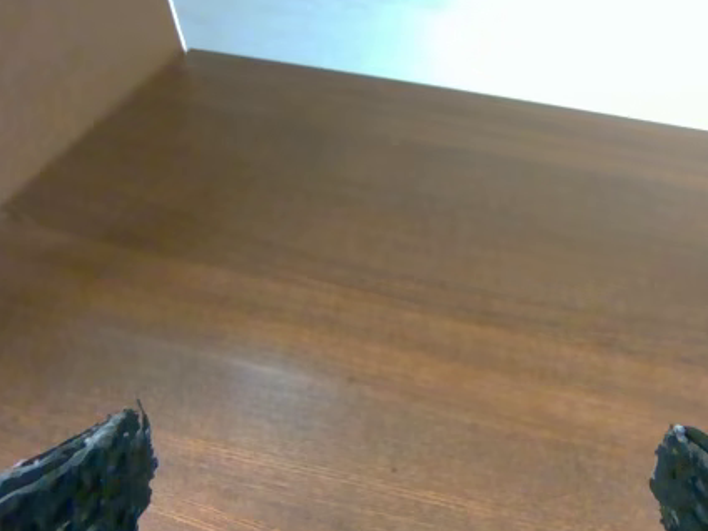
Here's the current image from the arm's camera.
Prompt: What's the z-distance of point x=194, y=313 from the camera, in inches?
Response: 20 in

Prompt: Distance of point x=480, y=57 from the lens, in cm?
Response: 74 cm

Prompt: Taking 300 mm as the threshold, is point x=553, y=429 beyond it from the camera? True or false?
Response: True

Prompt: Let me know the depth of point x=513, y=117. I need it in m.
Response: 0.73 m

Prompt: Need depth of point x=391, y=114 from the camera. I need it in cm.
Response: 74 cm

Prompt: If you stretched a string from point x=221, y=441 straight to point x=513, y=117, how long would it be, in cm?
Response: 56 cm

